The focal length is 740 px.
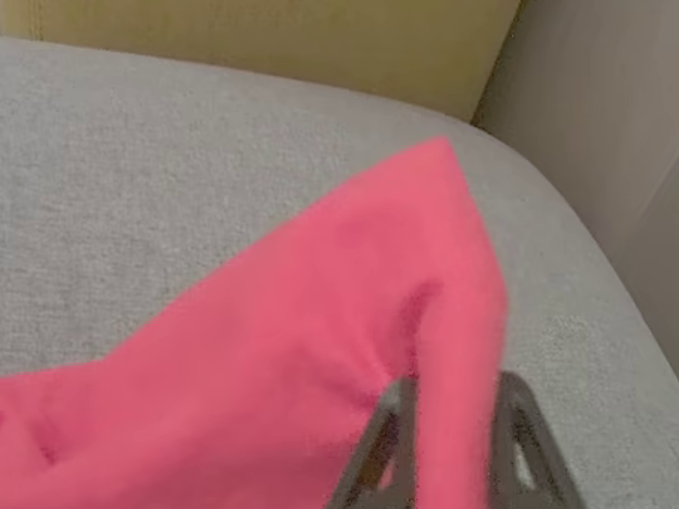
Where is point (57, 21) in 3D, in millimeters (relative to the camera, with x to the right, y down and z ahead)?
(-152, -126, 445)

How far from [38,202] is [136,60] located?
132 mm

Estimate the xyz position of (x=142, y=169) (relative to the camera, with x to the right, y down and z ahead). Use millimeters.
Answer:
(-71, -30, 289)

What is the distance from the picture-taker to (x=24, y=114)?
0.298m

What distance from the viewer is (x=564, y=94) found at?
1.537ft

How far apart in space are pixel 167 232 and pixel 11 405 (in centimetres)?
11.2

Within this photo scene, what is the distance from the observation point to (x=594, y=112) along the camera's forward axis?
0.440 meters

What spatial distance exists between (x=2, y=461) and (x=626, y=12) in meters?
0.395

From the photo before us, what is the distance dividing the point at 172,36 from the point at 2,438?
0.334m

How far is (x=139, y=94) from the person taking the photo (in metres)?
0.334

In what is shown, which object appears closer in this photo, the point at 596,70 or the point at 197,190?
the point at 197,190

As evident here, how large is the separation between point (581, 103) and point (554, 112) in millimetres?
28

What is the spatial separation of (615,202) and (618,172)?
0.056ft

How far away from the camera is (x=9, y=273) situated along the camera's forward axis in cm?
23.3

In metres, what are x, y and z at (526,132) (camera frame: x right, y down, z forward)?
(0.129, -0.084, 0.506)

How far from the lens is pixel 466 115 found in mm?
535

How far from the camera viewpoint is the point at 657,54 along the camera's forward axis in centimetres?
39.3

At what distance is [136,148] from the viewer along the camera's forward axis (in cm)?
29.9

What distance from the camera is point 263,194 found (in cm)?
29.8
